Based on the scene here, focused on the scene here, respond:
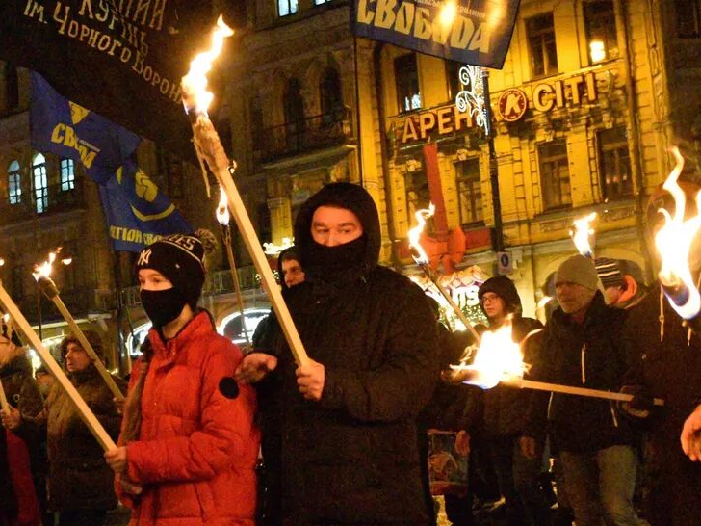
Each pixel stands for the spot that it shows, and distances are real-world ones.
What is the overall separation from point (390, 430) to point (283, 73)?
35.6 m

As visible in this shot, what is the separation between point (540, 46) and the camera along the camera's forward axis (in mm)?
35350

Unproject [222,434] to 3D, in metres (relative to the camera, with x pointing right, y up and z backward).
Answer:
(-0.41, -0.55, -3.86)

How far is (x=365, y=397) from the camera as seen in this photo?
3.65m

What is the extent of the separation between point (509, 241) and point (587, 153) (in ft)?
10.6

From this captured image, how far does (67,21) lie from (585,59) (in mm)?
28425

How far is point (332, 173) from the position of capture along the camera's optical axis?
1465 inches

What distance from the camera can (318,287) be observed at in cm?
403

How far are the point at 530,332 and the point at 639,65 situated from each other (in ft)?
86.3

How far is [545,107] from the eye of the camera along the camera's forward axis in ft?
112

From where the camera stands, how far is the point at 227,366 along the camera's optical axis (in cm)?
397

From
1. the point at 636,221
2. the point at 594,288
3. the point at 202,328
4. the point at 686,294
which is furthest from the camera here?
the point at 636,221

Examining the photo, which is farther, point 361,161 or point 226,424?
point 361,161

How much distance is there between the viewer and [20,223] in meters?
45.8

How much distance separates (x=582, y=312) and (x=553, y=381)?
62 cm

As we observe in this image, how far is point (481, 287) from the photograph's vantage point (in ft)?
26.3

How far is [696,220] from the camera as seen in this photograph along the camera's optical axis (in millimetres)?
3691

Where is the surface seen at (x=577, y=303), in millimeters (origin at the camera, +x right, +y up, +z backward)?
(1405, -258, -7557)

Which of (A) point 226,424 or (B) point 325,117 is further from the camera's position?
(B) point 325,117

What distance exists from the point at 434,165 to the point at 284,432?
25.4 meters

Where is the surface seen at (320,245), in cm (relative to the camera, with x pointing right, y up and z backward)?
(-10, 6, -397)

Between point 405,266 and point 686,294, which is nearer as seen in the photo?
point 686,294

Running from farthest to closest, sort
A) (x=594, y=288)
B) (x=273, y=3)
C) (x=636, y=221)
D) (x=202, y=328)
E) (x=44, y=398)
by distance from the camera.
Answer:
(x=273, y=3) → (x=636, y=221) → (x=44, y=398) → (x=594, y=288) → (x=202, y=328)
